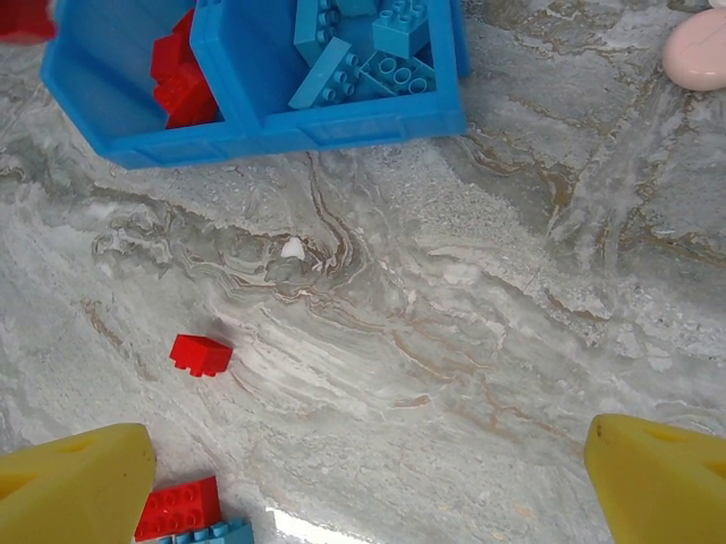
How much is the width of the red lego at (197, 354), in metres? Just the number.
0.042
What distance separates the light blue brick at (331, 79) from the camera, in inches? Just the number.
13.2
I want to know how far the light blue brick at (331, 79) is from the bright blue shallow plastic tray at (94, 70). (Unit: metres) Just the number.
0.201
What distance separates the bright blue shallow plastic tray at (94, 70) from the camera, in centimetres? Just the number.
36.2
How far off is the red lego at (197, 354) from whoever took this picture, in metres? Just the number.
0.327
